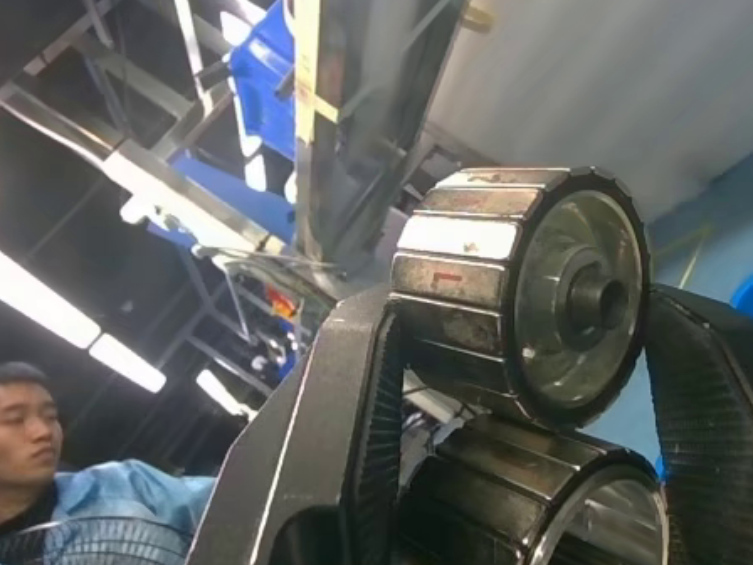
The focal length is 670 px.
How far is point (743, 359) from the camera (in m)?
0.074
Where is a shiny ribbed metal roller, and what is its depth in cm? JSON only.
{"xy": [518, 286], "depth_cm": 8.4}
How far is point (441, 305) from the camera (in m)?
0.088
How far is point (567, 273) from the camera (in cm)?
9.0
